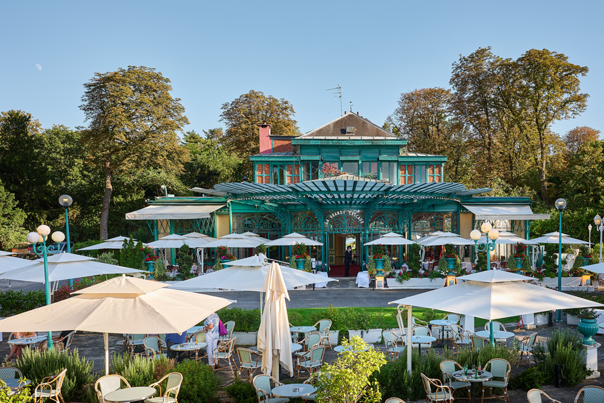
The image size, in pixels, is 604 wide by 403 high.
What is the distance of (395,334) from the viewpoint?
956 cm

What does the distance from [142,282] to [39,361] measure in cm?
272

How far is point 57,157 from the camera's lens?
37526 millimetres

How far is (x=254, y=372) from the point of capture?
8.89 metres

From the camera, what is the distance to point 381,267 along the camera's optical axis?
1933 cm

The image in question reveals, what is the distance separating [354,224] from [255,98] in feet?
68.1

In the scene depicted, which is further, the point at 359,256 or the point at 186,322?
the point at 359,256

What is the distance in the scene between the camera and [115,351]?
1013cm

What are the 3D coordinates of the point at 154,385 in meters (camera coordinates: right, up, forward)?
(-2.37, -2.98, 6.86)

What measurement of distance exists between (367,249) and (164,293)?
1525 centimetres

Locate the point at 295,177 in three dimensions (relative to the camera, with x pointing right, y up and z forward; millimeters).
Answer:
(-365, 1595, 27818)

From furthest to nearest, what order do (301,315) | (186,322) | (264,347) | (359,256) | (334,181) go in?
(359,256) → (334,181) → (301,315) → (264,347) → (186,322)

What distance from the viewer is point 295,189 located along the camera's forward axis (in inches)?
766

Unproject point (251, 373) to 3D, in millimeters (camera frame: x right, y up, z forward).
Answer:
(-912, -3126, 7605)

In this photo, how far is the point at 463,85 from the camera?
33.8m

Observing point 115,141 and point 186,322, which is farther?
point 115,141

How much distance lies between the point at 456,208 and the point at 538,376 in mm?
17491

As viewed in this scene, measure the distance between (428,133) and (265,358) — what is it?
3438 centimetres

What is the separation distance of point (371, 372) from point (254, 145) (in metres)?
33.7

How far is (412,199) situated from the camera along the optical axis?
71.7 ft

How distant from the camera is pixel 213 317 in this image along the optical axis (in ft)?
31.4

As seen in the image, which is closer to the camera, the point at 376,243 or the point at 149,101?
the point at 376,243

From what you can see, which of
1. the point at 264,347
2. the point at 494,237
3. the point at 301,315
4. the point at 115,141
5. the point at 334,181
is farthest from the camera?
the point at 115,141
